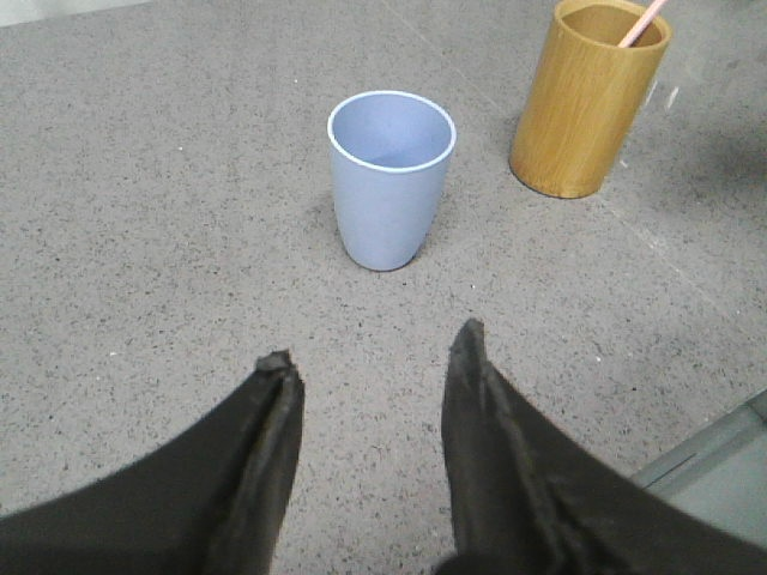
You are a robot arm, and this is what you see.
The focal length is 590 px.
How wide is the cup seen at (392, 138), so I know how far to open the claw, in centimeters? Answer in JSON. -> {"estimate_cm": 6.8}
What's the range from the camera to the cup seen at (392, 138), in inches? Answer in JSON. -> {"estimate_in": 15.9}
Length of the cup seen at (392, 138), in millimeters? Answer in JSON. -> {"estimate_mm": 119}
